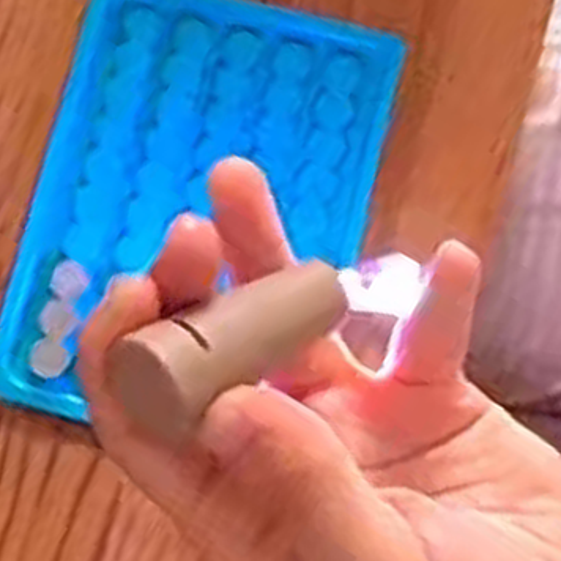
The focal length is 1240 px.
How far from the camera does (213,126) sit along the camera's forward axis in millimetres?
368

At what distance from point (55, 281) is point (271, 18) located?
0.103 metres

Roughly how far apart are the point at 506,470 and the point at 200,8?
175mm

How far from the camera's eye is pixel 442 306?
267mm

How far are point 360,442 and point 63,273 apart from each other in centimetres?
12.5

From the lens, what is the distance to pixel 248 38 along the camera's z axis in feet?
1.214

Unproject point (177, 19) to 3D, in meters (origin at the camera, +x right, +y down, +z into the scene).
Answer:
(-0.031, -0.079, 0.369)

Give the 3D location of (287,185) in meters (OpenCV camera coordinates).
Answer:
(0.002, -0.028, 0.367)

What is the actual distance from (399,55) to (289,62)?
3.3cm

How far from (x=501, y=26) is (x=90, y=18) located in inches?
5.05

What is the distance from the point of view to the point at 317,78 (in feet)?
1.220

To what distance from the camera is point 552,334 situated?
42.0 cm

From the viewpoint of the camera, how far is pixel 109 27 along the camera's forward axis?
368 millimetres

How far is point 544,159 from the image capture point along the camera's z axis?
396mm

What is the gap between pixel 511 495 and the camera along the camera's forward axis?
264 millimetres

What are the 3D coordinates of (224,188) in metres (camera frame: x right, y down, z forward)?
(-0.011, -0.019, 0.249)

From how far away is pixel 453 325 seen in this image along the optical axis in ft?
0.877
